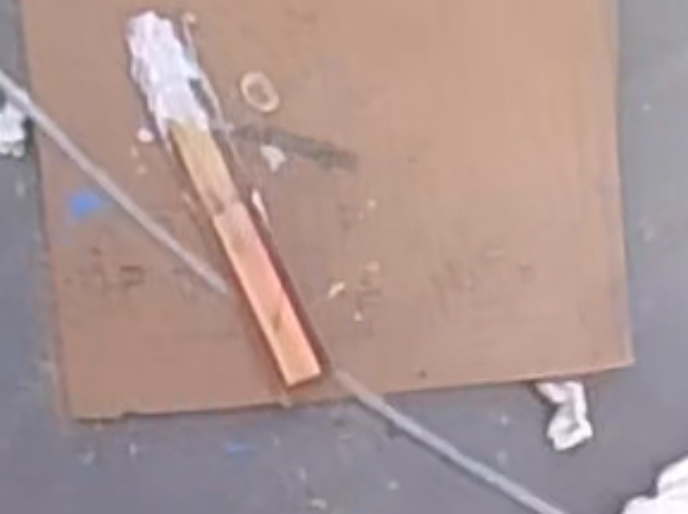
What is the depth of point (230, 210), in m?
0.52
